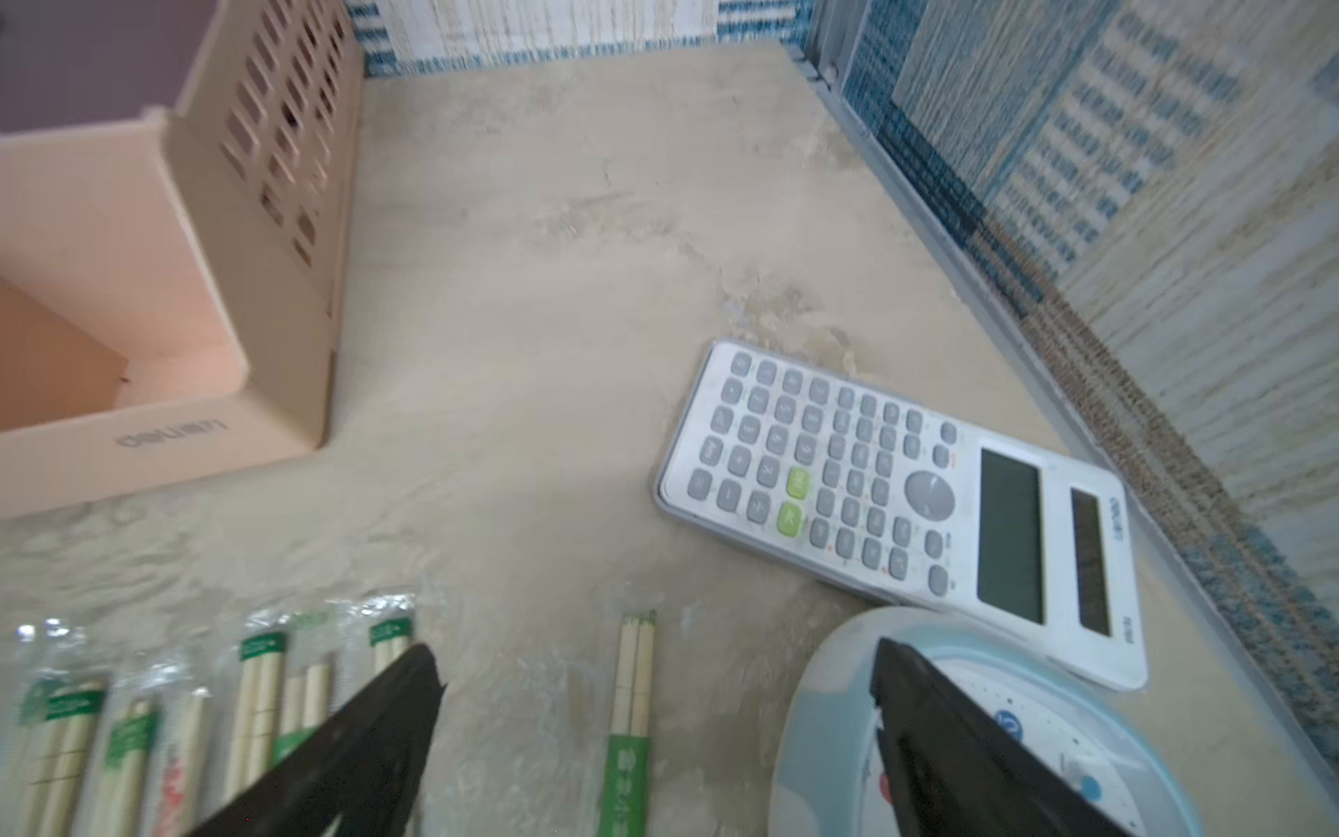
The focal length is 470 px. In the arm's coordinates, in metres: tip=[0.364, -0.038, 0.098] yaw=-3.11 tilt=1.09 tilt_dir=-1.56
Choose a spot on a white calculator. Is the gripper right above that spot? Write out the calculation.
White calculator: pixel (898, 493)
Where the gripper would land: (653, 720)
Error right in the picture ≈ 0.094 m
Error up in the picture ≈ 0.071 m
Picture right, in the arm's axes = (cos(yaw), sin(yaw)) = (cos(-3.11), sin(-3.11)) = (-1.000, -0.032)
Picture up, in the arm's axes = (-sin(yaw), cos(yaw)) = (0.032, -1.000)
Move = error right × picture right + error up × picture up = 0.094 × (-1.000, -0.032) + 0.071 × (0.032, -1.000) = (-0.092, -0.074) m
Goal = tip + move = (0.364, -0.038) + (-0.092, -0.074) = (0.272, -0.112) m
Length of the move = √((-0.092)² + (-0.074)²) = 0.118 m
Lined up (within 0.02 m)? 0.118 ≥ 0.02, so no
